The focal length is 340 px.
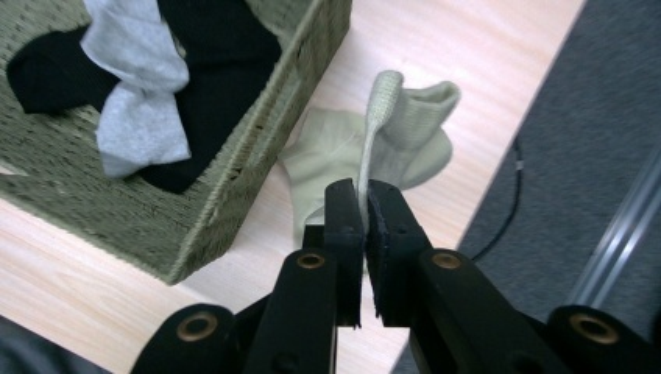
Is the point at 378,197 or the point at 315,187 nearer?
the point at 378,197

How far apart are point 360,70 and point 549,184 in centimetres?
85.0

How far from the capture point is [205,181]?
1.073 ft

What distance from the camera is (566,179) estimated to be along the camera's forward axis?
0.935 m

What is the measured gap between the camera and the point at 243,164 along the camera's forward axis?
0.230m

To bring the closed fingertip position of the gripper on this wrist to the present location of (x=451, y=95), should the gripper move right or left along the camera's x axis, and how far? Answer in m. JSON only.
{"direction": "right", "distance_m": 0.048}

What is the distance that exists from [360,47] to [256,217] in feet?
0.633

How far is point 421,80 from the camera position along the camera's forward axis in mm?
324

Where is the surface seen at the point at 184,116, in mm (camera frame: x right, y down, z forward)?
(-137, -67, 319)

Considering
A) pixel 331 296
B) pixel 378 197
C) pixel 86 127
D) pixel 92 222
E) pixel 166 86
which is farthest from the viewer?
pixel 86 127

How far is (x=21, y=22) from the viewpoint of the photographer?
0.331 m

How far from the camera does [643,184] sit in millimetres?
925

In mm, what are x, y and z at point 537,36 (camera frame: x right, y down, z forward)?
(198, -143, 321)

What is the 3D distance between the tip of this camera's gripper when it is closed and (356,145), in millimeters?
214

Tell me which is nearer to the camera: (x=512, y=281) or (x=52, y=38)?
(x=52, y=38)

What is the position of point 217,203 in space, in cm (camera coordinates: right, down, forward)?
(-7.3, 1.1, 22.0)

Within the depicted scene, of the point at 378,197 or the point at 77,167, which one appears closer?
the point at 378,197

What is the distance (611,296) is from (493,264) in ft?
1.126

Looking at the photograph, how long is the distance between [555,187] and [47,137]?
1092mm

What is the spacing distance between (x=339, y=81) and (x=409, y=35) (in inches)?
3.17

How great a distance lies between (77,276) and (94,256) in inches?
1.09

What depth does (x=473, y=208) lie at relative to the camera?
1.069ft

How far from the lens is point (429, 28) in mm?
323

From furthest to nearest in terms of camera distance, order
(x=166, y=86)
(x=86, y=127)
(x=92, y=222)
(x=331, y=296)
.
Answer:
(x=86, y=127), (x=166, y=86), (x=92, y=222), (x=331, y=296)

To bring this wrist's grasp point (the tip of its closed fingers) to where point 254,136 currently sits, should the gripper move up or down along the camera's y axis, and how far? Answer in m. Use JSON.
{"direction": "up", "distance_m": 0.039}

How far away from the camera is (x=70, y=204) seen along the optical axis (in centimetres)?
24.8

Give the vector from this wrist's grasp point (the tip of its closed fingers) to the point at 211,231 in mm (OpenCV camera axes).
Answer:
(-92, 25, 126)
